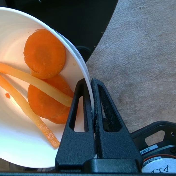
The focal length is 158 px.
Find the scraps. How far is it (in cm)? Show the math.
Pixel: (45, 53)
Endpoints: (27, 39), (60, 71)
Span in the image = √((60 - 27)² + (71 - 39)²) = 46 px
Physical span ≈ 3.8 cm
Depth = focal length × physical span / span in the image = 158 × 3.8 / 46 = 13.1 cm
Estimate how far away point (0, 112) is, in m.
0.155
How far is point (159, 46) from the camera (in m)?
0.693
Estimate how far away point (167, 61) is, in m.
0.704
